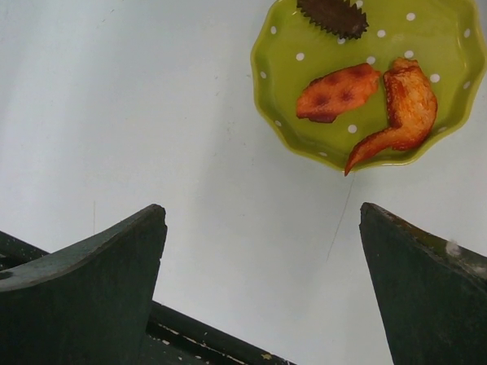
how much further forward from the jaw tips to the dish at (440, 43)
~18.9 cm
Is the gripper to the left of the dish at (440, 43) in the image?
Yes
